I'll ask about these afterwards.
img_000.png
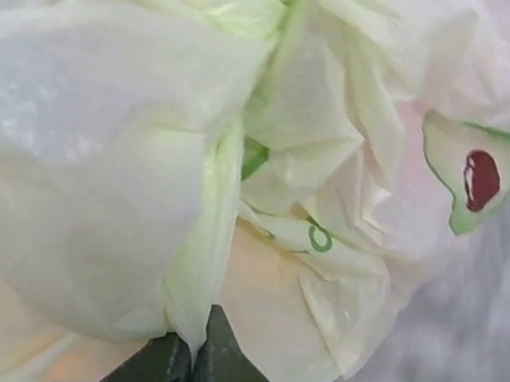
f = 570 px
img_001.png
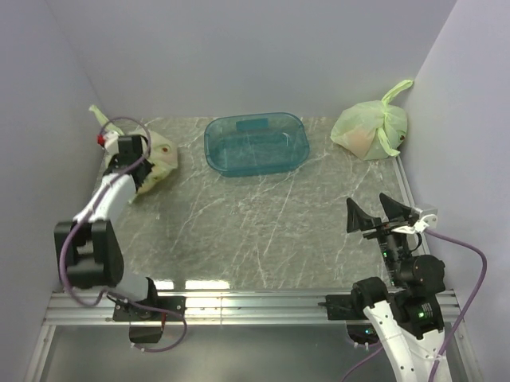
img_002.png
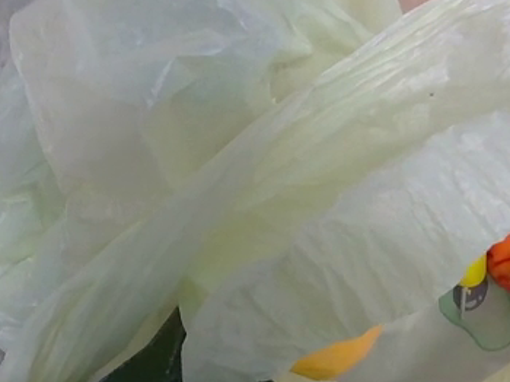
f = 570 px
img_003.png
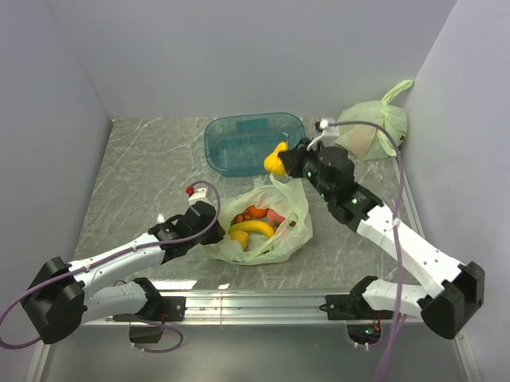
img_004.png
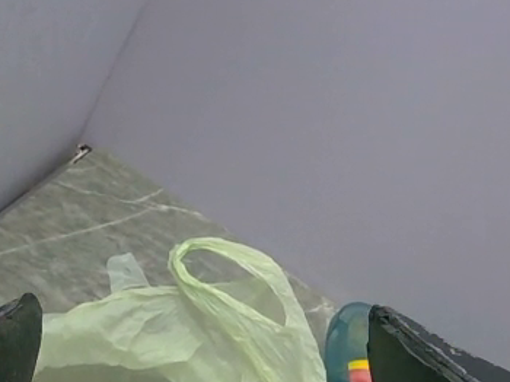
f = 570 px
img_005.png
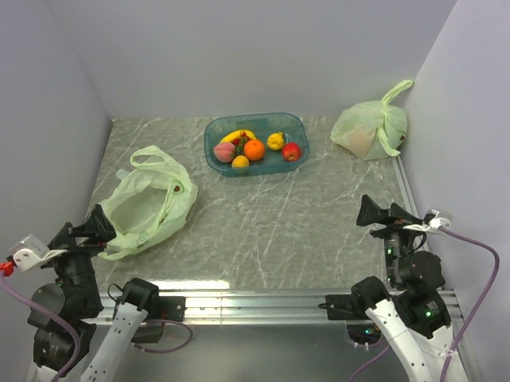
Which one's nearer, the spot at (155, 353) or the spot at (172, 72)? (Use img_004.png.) It's the spot at (155, 353).
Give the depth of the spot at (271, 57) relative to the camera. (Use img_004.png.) Roughly 759 mm from the viewpoint.
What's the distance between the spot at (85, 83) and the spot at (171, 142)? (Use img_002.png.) I'd say 30 mm.
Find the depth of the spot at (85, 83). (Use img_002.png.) Roughly 166 mm from the viewpoint.
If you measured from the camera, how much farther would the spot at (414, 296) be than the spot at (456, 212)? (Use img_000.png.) Around 125 mm deeper.
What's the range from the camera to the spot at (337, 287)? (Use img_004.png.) Roughly 868 mm from the viewpoint.
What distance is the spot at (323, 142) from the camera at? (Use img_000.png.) It's roughly 162 mm from the lens.
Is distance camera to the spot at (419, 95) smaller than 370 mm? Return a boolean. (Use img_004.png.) False
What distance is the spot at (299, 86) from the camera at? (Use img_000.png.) Maybe 155 mm.
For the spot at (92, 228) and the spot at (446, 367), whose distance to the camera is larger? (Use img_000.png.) The spot at (446, 367) is the farther one.
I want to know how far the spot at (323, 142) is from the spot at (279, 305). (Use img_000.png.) ~54 mm
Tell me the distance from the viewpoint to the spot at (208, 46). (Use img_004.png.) Its depth is about 770 mm.
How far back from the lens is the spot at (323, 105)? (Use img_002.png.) 136 mm or so.
